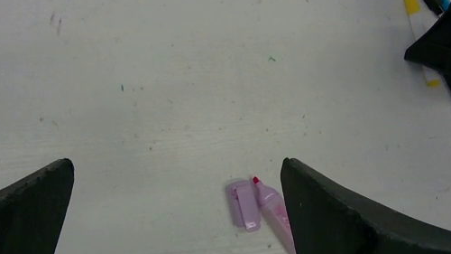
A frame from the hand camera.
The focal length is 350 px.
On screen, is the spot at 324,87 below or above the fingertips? above
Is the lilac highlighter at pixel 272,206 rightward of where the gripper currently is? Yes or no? yes
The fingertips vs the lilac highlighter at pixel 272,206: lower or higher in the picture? higher
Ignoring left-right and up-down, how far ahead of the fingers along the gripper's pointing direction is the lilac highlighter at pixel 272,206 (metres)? about 0.068 metres
